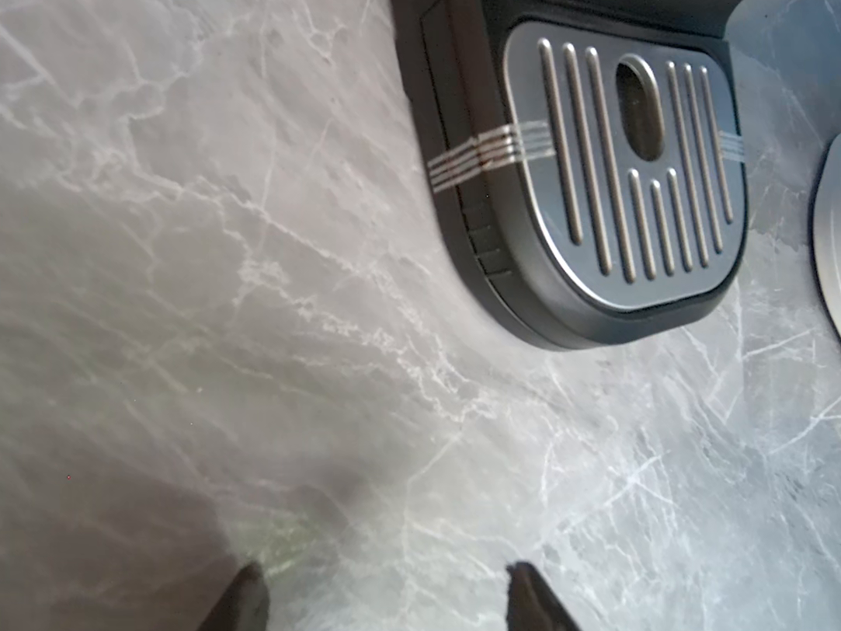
Right or left: which way to slide the gripper toward the slotted silver drip tray near (621, 176)?
right
how far is the slotted silver drip tray near (621, 176) off the gripper line vertically in the hand cam
Use centimeters.
5.2 up
What's the depth of the slotted silver drip tray near (621, 176) in this frame in centimeters?
13.9
